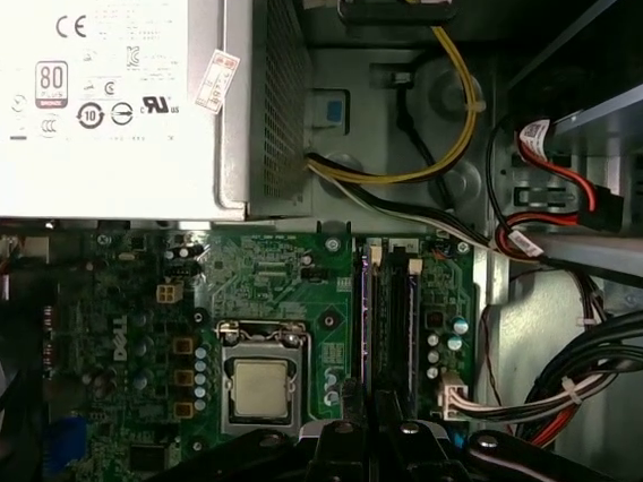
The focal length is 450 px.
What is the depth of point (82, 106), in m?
0.113
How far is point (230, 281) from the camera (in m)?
0.257
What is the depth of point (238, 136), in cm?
11.2
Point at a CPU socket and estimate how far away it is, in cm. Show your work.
Location: (265, 360)
Edge pixels: (222, 377), (305, 377)
Apparent size = 305 - 222 = 83 px
Actual size ≈ 4.6 cm
Depth = focal length × actual size / apparent size = 450 × 4.6 / 83 = 24.9 cm
